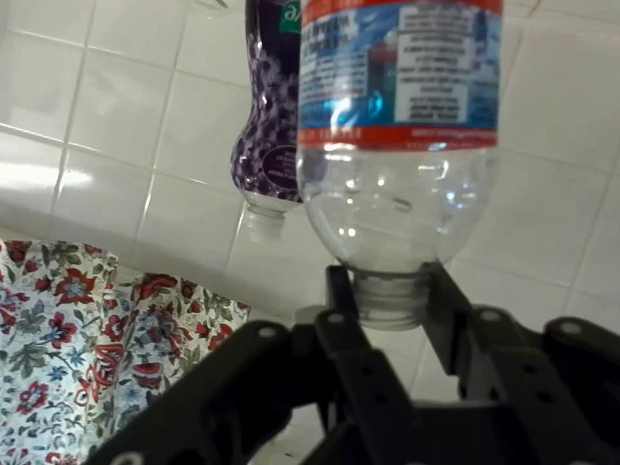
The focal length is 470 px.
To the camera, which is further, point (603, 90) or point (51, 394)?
point (51, 394)

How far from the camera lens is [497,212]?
1.457 feet

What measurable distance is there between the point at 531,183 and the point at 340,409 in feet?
1.31

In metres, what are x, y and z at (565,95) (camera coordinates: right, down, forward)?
(0.226, -0.122, 0.425)

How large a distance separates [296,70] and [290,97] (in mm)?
17

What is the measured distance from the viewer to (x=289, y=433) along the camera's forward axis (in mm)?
503

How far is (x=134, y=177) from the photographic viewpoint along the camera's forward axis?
521 millimetres

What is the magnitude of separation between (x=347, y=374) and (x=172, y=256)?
0.45m

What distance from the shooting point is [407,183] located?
142mm

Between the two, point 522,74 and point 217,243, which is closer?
point 522,74

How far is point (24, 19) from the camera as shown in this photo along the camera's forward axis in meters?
0.54

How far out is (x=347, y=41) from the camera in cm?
13.8

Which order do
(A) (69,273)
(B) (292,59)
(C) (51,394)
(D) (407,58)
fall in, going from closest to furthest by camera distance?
(D) (407,58)
(B) (292,59)
(A) (69,273)
(C) (51,394)

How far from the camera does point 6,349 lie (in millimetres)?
466

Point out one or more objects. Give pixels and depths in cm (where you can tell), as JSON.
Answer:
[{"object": "purple bottle", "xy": [272, 110], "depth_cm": 30.0}, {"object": "clear bottle", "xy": [401, 158]}]

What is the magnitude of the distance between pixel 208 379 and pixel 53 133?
0.54 metres

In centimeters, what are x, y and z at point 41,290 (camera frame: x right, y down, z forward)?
(-27.2, 5.8, 47.4)

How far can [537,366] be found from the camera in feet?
0.33
